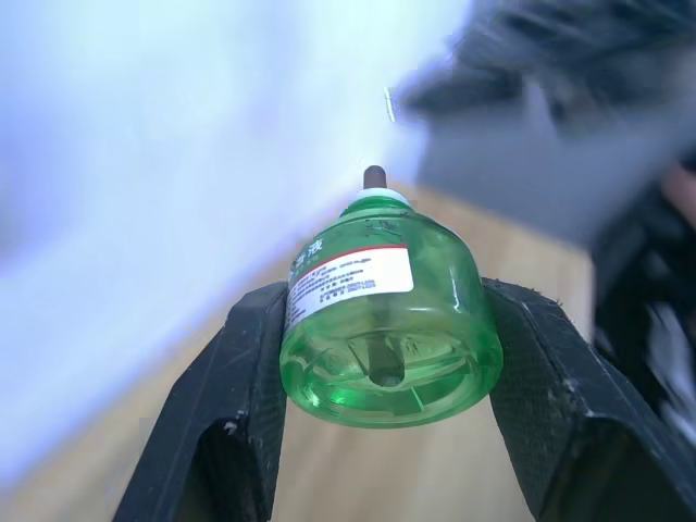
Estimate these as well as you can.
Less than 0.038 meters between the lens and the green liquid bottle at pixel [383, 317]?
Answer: No.
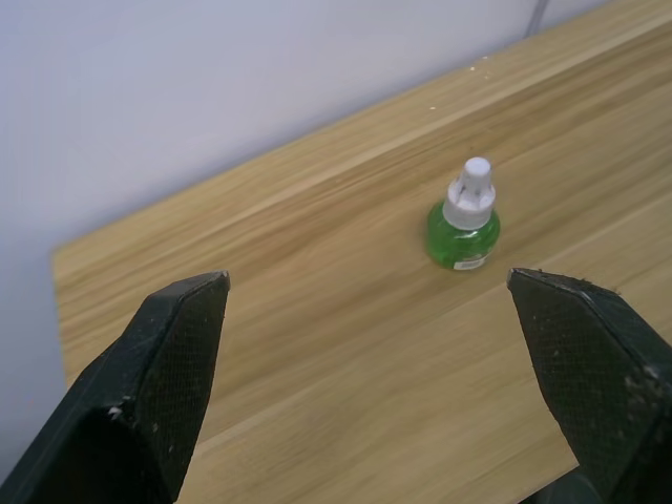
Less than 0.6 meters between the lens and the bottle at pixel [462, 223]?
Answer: Yes.
